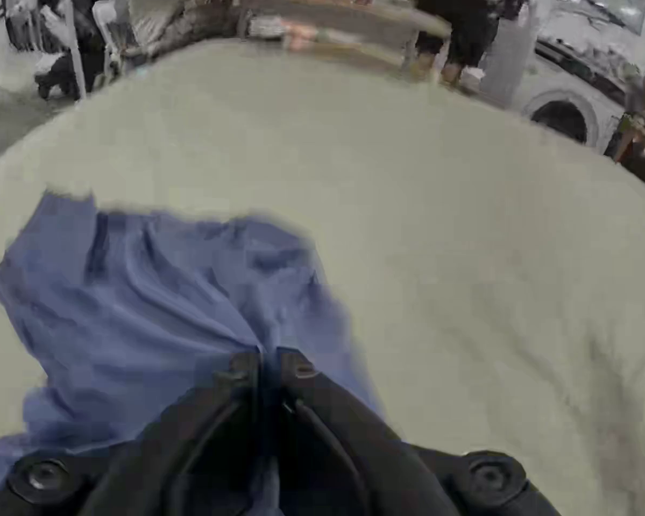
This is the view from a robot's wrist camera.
The z-distance from the camera to pixel (123, 209) is 27 cm.
From the lens, pixel (451, 157) is about 48 cm away.
Of pixel (137, 81) and pixel (473, 397), the more remote from the camera is pixel (137, 81).
The camera depth at pixel (377, 29) is 82 cm.
Between pixel (123, 209) and pixel (137, 81), the distance is 43 cm.
The camera depth at pixel (84, 150) is 32 cm.
The range from the camera to pixel (459, 372) is 24 cm.
The distance separating pixel (451, 157) and pixel (459, 372) is roughly 37 cm.
